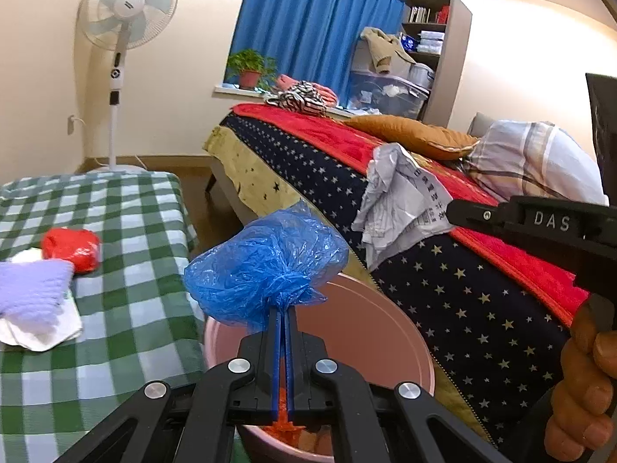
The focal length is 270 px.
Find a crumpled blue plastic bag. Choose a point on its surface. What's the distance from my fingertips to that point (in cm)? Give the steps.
Where the fingertips would meet: pixel (282, 316), depth ≈ 13.1 cm
Crumpled blue plastic bag: pixel (266, 267), depth ≈ 12.5 cm
Forward = object depth - fingertip depth = 12.5 - 13.1 = -0.6 cm
Right of the fingertips ≈ -0.8 cm
Down from the fingertips ≈ -2.5 cm
Total distance = √(forward² + right² + down²) = √((-0.6)² + (-0.8)² + (-2.5)²) = 2.7 cm
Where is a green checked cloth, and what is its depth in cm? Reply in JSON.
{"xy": [109, 354], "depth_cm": 17.2}
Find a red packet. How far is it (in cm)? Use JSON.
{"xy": [72, 248], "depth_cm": 22.7}
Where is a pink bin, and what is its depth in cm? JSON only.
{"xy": [370, 311], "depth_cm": 34.1}
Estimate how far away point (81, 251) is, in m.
0.23
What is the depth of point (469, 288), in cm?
23.0
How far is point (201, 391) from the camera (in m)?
0.07
